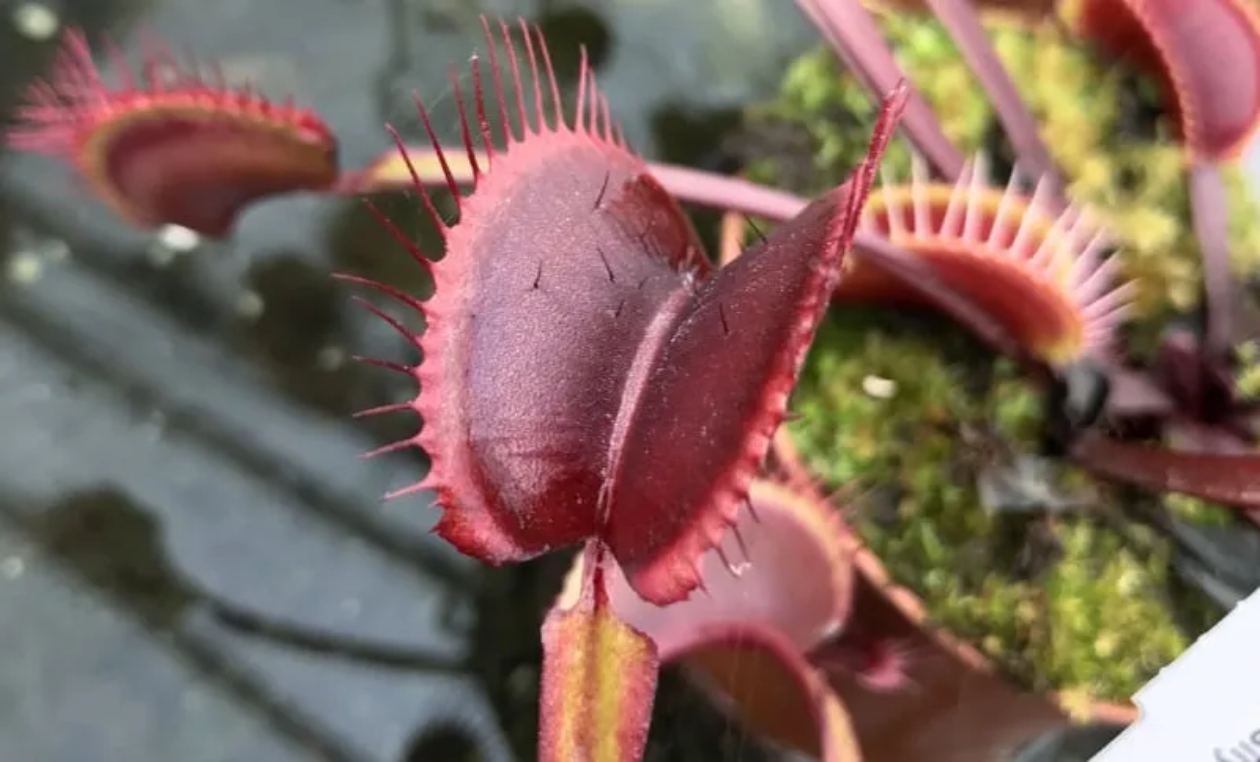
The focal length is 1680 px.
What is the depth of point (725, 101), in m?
0.19
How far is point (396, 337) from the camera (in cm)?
18.0
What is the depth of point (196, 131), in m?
0.14
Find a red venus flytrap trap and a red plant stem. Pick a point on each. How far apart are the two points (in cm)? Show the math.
Red venus flytrap trap: at (1000, 260), depth: about 13.8 cm
Red plant stem: at (863, 246), depth: about 13.7 cm
Difference across the image: about 1.1 cm
Depth difference = 13.8 - 13.7 = 0.1 cm
Distance = sqrt(difference across the image^2 + depth difference^2) = sqrt(1.1^2 + 0.1^2) = 1.1 cm
